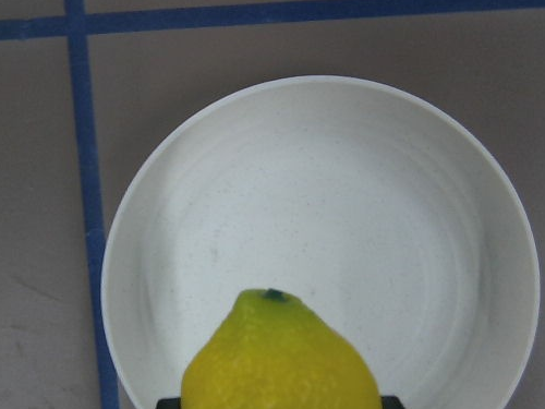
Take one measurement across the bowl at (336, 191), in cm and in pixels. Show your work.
Actual span ~ 19.1 cm
Edges: (108, 236), (538, 275)
Span in pixels = sqrt((538 - 108)**2 + (275 - 236)**2) = 432 px
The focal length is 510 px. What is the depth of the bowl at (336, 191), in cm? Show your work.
Depth = focal length * actual span / span in pixels = 510 * 19.1 / 432 = 22.5 cm
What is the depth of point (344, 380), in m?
0.133
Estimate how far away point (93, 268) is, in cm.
25.7
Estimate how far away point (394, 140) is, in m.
0.236
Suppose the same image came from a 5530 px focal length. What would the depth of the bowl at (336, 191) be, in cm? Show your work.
Depth = focal length * actual span / span in pixels = 5530 * 19.1 / 432 = 244.5 cm
